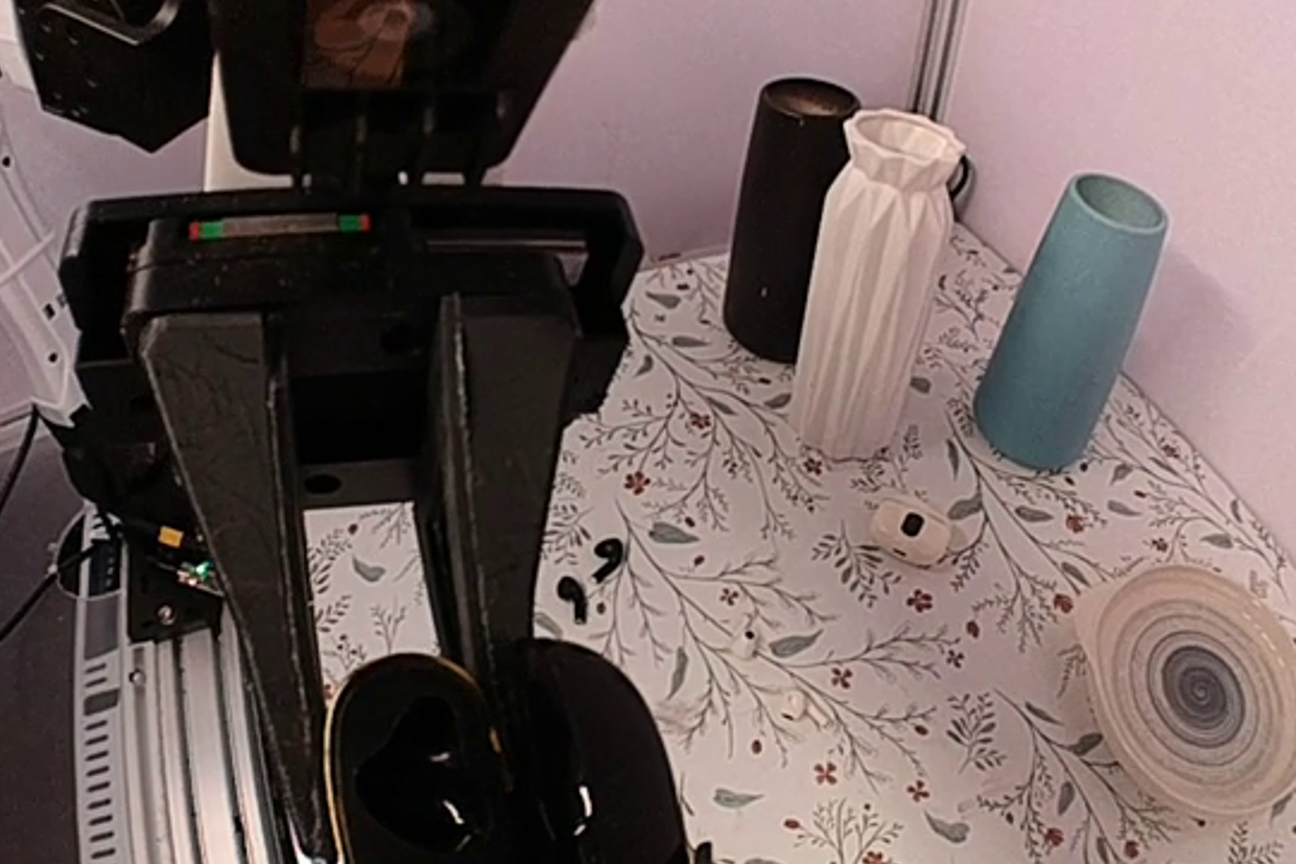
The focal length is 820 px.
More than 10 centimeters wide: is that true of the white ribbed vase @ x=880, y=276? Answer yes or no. No.
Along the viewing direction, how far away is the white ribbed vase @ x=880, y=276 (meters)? Approx. 0.459 meters.
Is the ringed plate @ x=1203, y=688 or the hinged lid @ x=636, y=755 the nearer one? The hinged lid.
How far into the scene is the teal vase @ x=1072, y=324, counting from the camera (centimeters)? Approx. 47.8 centimeters.
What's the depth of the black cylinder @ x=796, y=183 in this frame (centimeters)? Approx. 52.2 centimeters.
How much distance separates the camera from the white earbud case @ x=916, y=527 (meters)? Approx. 0.518 meters.
